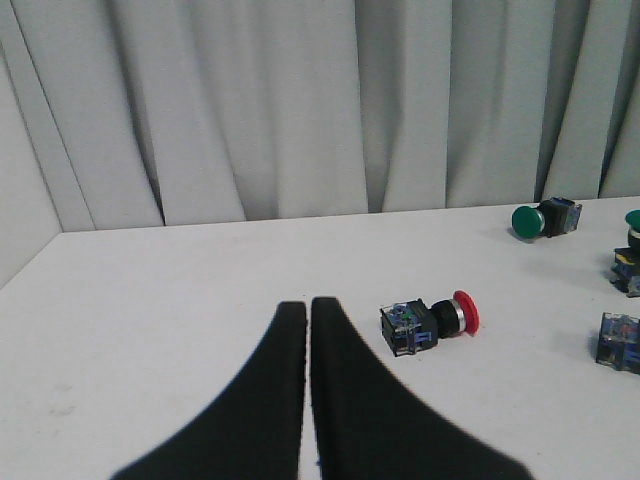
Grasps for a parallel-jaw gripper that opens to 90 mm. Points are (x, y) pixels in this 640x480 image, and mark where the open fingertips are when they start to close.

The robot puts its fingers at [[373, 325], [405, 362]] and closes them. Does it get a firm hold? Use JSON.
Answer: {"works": true}

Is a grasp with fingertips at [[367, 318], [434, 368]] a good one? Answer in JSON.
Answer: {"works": true}

